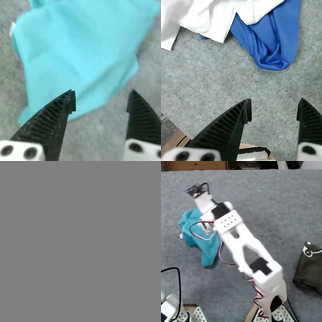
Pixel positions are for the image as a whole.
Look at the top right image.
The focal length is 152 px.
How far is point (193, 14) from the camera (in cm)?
20.8
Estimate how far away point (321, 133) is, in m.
0.09
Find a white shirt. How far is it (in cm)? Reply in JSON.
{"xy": [198, 13], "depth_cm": 20.7}
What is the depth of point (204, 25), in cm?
21.1
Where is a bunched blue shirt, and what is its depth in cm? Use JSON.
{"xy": [271, 37], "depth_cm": 20.4}
